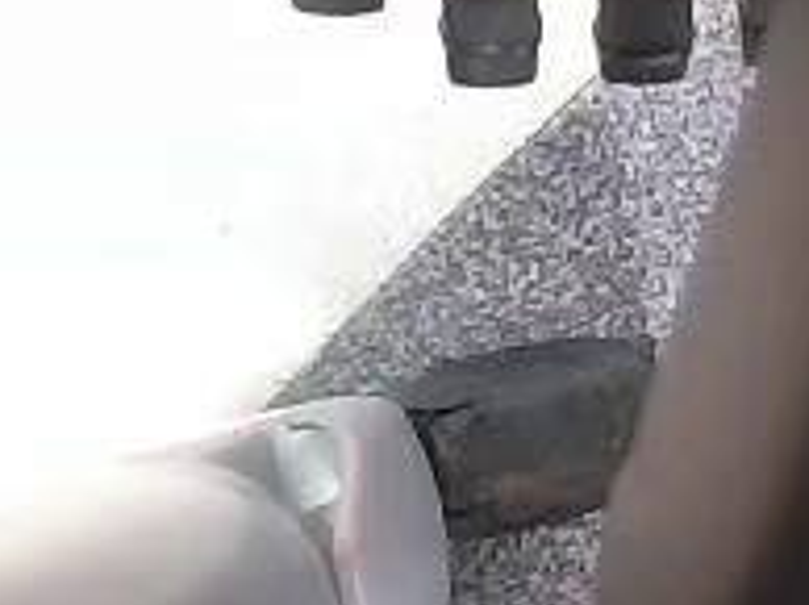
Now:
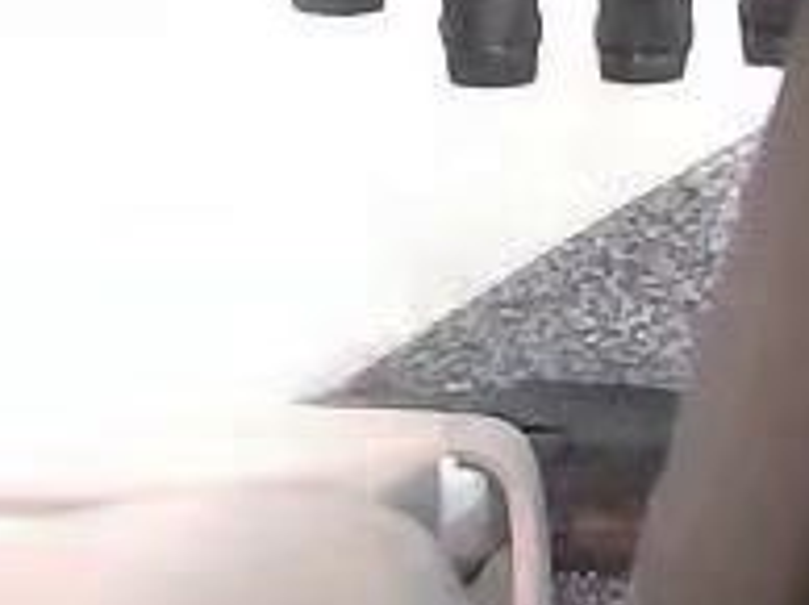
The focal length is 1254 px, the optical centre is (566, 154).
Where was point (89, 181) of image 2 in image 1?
out of view
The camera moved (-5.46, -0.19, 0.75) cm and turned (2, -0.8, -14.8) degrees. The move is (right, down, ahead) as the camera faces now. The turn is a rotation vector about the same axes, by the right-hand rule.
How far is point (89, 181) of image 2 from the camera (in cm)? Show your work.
Match in image 1: out of view, so can't triangulate
Depth by eye ≈ 53.6 cm
